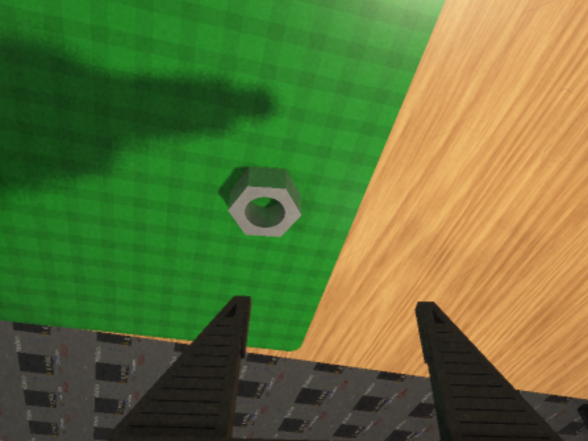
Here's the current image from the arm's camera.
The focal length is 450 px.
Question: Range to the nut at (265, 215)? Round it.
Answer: 29 centimeters

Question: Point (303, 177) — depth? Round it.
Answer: 28 centimeters

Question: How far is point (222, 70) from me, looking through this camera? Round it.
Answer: 23 centimeters

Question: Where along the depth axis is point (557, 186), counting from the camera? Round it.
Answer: 29 centimeters

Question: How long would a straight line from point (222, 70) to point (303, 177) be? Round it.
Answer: 8 centimeters

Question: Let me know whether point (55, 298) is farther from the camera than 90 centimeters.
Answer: no

